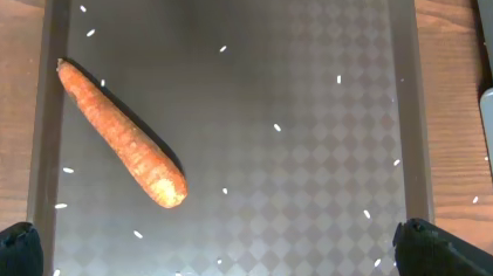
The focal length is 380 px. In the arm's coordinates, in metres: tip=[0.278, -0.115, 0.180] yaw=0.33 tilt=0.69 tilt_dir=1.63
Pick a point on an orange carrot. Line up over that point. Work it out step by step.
Orange carrot: at (123, 133)
Where the gripper would land: (161, 205)
Error right in the picture ~ -0.027 m
Error up in the picture ~ 0.046 m
Picture right, in the arm's axes = (cos(yaw), sin(yaw)) = (cos(0.33), sin(0.33)) = (0.946, 0.324)
Picture up, in the arm's axes = (-sin(yaw), cos(yaw)) = (-0.324, 0.946)
Move = error right * picture right + error up * picture up = -0.027 * (0.946, 0.324) + 0.046 * (-0.324, 0.946) = (-0.040, 0.035) m
New position = tip + move = (0.278, -0.115) + (-0.040, 0.035) = (0.238, -0.080) m
Length of the move = sqrt((-0.040)**2 + 0.035**2) = 0.053 m
Lined up before the move (within 0.02 m)? 0.053 >= 0.02, so no
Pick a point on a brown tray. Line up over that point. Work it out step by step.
Brown tray: at (308, 71)
Where the gripper would land: (161, 205)
Error right in the picture ~ 0.119 m
Error up in the picture ~ 0.106 m
Picture right, in the arm's axes = (cos(yaw), sin(yaw)) = (cos(0.33), sin(0.33)) = (0.946, 0.324)
Picture up, in the arm's axes = (-sin(yaw), cos(yaw)) = (-0.324, 0.946)
Move = error right * picture right + error up * picture up = 0.119 * (0.946, 0.324) + 0.106 * (-0.324, 0.946) = (0.078, 0.139) m
New position = tip + move = (0.278, -0.115) + (0.078, 0.139) = (0.356, 0.024) m
Length of the move = sqrt(0.078**2 + 0.139**2) = 0.159 m
Lined up before the move (within 0.02 m)? 0.159 >= 0.02, so no
